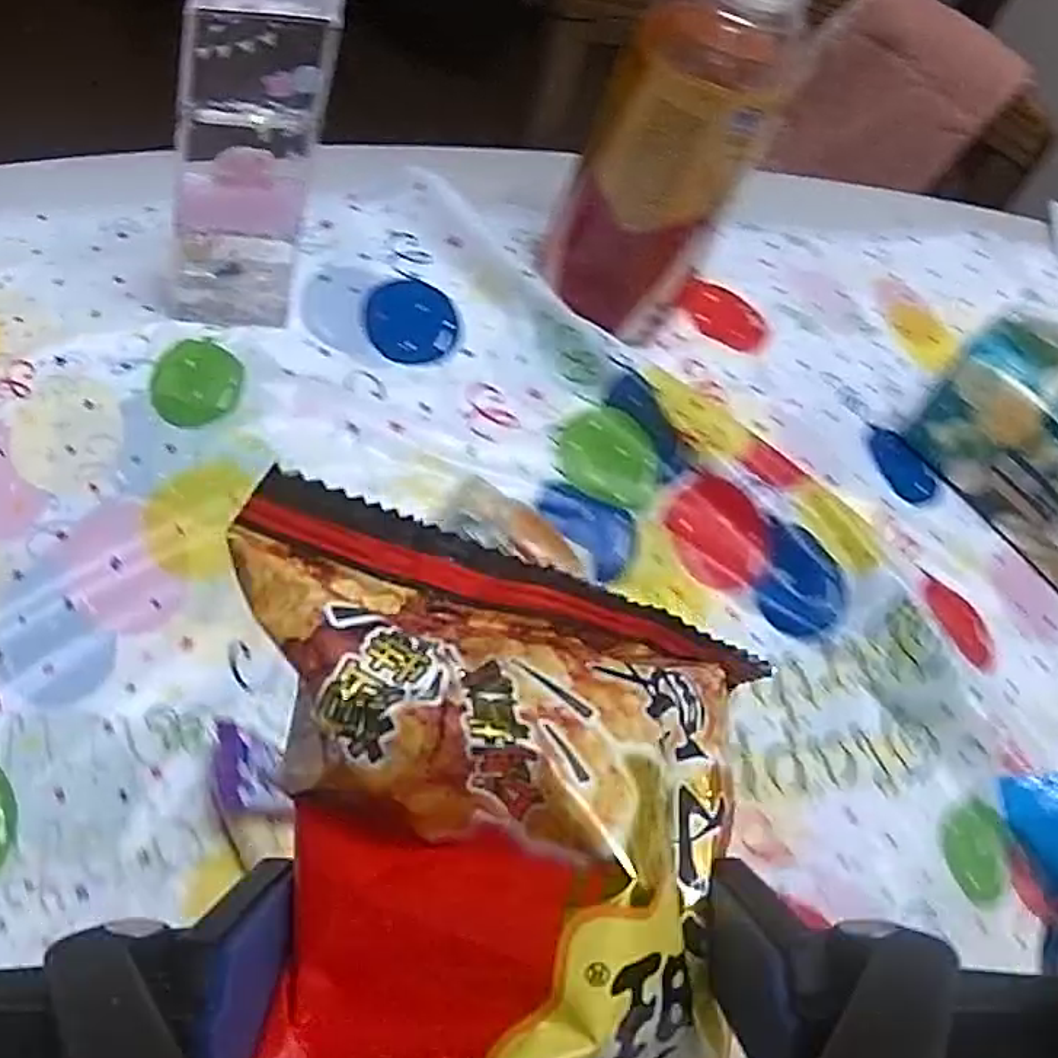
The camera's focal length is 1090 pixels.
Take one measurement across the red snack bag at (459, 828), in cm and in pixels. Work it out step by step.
Real span ~ 5.7 cm
Opposite edges: (297, 826), (728, 832)
Span in pixels = sqrt((728 - 297)**2 + (832 - 826)**2) = 431 px
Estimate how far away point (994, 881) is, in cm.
37.7
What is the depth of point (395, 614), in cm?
13.6
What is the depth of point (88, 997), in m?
0.085
